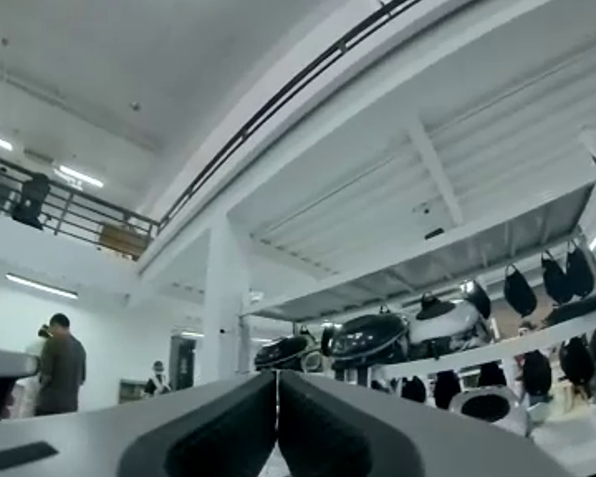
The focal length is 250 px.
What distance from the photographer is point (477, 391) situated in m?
0.79

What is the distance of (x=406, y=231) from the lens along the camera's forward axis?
2.90 metres

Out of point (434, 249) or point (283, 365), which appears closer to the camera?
point (434, 249)

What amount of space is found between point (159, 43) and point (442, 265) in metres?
4.66

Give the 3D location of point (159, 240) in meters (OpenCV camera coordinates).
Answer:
(-1.724, 0.015, 2.869)

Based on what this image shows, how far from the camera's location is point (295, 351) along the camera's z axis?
4.608 feet

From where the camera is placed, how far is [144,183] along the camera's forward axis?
5.64 meters

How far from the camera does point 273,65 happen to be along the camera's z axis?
11.390 feet

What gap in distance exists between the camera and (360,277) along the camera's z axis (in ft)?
3.65

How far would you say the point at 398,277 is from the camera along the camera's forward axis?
117.8 centimetres

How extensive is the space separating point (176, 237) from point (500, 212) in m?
2.87

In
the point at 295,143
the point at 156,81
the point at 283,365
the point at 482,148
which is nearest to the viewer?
the point at 283,365

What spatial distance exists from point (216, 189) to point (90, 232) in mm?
3091

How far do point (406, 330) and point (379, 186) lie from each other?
4.945 feet

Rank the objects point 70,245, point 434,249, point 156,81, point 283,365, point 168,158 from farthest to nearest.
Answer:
point 168,158, point 156,81, point 70,245, point 283,365, point 434,249

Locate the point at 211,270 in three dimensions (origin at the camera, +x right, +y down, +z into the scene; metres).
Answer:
(-0.654, 0.240, 1.807)

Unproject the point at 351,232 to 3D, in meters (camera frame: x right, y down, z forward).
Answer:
(0.625, -0.070, 2.896)

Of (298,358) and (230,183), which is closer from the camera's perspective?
(298,358)

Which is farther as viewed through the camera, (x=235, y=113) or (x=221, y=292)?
(x=235, y=113)

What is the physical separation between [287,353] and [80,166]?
22.309ft

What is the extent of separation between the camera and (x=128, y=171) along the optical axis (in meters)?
5.26

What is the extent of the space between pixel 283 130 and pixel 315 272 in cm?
217.6

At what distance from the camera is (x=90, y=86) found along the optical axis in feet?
11.07
